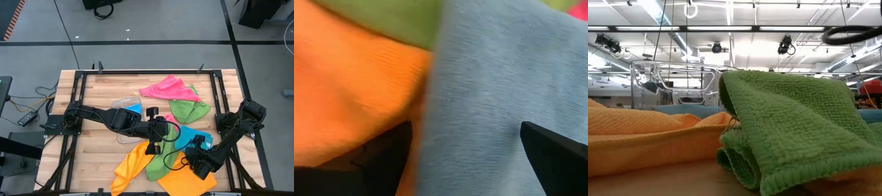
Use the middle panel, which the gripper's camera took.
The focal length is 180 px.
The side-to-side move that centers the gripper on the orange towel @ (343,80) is 6cm to the left.
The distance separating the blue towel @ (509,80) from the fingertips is 4cm.
